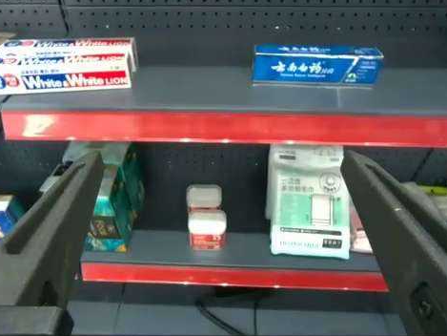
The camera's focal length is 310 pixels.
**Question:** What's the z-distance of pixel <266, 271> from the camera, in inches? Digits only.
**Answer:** 27.4

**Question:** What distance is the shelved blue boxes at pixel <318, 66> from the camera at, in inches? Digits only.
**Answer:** 18.4

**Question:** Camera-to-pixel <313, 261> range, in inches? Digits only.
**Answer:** 28.4

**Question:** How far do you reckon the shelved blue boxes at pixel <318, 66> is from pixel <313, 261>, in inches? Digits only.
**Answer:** 17.4

